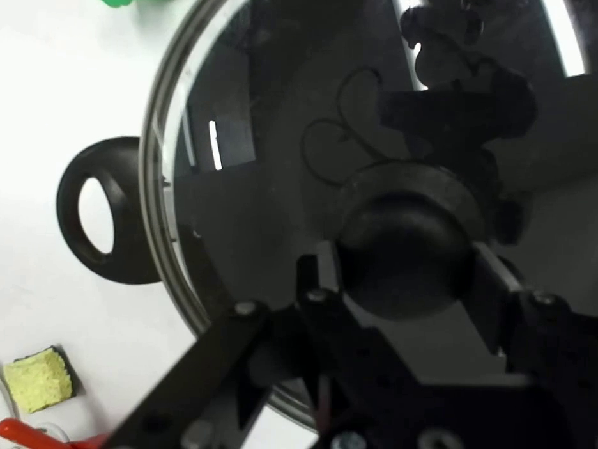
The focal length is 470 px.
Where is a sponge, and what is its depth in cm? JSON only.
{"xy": [38, 374], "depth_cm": 42.8}
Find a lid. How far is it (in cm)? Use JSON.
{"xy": [534, 88], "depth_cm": 17.6}
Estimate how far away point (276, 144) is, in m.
0.20
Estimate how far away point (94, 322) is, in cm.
41.8
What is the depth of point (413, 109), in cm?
18.7
